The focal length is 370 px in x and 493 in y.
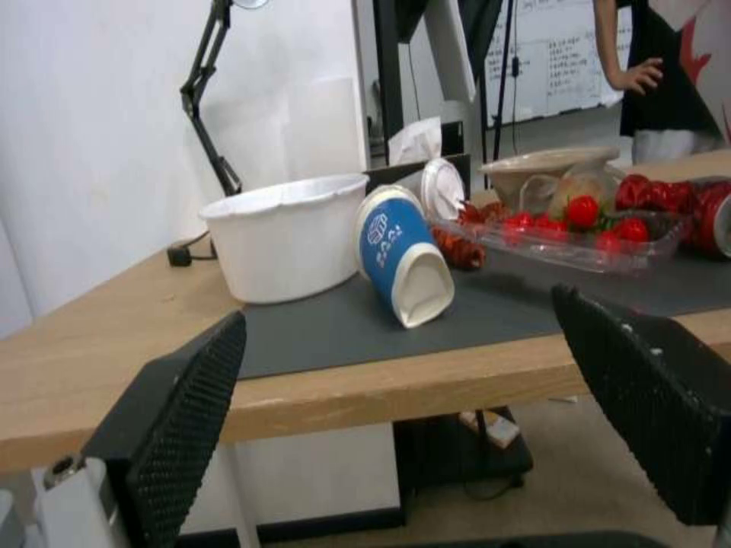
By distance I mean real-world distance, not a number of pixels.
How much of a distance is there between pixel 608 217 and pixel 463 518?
89.6 centimetres

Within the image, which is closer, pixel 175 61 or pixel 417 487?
pixel 175 61

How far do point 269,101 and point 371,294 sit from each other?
56.9 centimetres

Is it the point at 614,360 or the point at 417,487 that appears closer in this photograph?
the point at 614,360

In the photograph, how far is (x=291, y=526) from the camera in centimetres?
109.5

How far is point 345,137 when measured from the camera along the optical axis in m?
0.806

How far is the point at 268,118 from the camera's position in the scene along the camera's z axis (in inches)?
33.01

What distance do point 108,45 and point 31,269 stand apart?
18.88 inches

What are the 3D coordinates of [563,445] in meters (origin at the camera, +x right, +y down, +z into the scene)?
(0.674, 0.415, 1.258)

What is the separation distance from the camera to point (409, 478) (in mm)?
1137

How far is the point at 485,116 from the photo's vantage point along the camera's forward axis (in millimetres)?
2457

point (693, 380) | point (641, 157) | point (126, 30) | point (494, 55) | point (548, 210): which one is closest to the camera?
point (693, 380)

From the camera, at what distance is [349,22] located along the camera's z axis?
0.790m

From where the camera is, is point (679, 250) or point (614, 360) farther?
point (679, 250)

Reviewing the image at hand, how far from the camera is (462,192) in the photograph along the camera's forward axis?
1.962 feet

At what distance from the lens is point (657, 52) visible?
1.277 meters

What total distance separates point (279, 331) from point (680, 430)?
33.4 cm

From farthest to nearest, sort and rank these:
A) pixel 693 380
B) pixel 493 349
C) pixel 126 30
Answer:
pixel 126 30
pixel 493 349
pixel 693 380

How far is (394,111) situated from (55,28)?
2.551 feet

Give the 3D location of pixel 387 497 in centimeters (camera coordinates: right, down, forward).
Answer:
(6.6, 46.8, 107.8)

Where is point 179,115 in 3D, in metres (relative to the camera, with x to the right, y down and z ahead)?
(-0.426, -0.289, 0.840)

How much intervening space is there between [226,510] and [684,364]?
1225mm

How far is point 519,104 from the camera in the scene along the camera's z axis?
2.472 metres
